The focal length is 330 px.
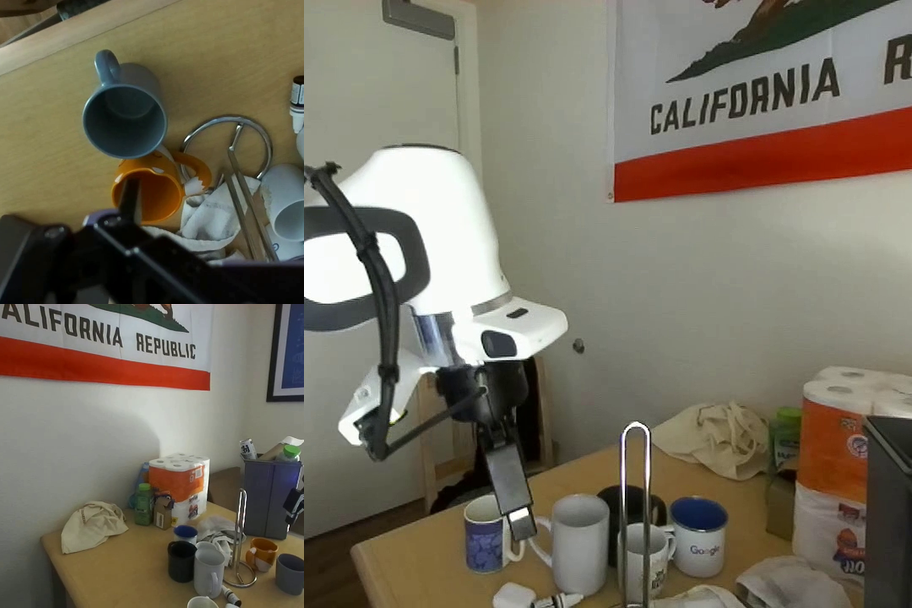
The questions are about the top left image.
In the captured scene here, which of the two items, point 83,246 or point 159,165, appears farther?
point 159,165

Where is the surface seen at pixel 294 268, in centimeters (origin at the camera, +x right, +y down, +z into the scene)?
(4.1, 3.4, 9.3)

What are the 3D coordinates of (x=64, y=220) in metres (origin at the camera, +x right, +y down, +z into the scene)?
(-0.140, 0.111, 0.531)

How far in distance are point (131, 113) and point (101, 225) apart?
1.091ft

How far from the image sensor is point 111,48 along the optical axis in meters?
0.39

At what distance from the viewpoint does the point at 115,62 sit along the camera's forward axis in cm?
36.0

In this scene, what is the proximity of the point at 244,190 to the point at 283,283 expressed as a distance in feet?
1.29

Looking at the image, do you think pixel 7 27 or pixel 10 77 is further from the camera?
pixel 7 27

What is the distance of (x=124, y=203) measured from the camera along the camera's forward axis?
13.0cm

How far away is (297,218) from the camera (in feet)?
1.50

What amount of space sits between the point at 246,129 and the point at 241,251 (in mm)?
243

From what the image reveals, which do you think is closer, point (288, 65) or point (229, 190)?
point (288, 65)

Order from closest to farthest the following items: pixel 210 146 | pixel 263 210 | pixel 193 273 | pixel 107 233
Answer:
pixel 193 273 < pixel 107 233 < pixel 210 146 < pixel 263 210

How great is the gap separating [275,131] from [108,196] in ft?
0.87

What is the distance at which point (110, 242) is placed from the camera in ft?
0.35

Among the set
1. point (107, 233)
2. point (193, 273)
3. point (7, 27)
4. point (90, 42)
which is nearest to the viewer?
point (193, 273)

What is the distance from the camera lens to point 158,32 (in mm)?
382

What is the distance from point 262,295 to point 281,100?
0.39m

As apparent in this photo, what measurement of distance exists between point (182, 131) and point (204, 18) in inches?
5.86

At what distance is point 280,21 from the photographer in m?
0.38

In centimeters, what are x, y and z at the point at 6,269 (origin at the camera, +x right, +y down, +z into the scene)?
(-19.0, 15.4, 43.7)

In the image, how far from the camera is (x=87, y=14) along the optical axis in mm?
385

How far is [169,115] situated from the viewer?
1.446ft
